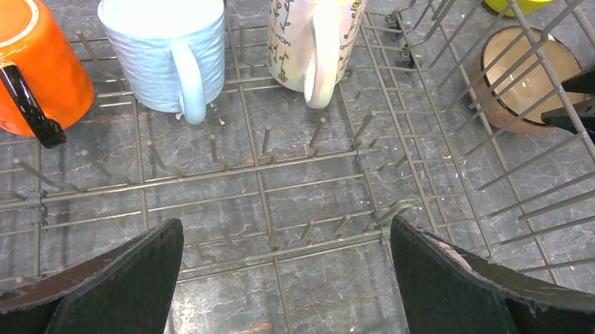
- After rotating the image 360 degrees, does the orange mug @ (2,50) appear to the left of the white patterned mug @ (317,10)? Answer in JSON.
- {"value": "yes"}
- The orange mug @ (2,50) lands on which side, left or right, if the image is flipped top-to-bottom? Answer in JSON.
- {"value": "left"}
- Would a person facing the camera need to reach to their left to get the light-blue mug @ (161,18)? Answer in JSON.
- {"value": "no"}
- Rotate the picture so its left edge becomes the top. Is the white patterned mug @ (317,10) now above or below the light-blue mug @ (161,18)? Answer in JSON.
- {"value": "below"}
